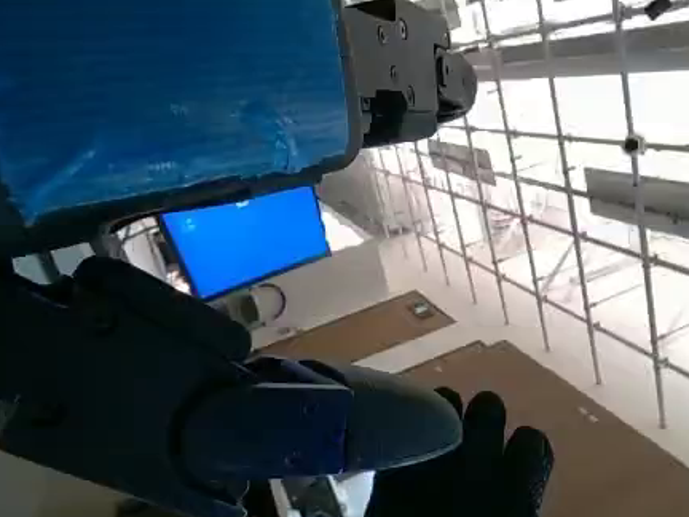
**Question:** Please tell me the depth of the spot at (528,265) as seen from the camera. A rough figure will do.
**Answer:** about 4.1 meters

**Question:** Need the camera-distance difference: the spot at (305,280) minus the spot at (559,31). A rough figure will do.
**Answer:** about 0.8 meters

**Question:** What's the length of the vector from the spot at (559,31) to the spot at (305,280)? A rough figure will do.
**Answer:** about 2.1 meters

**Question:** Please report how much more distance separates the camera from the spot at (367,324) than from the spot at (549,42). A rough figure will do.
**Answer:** about 0.8 meters

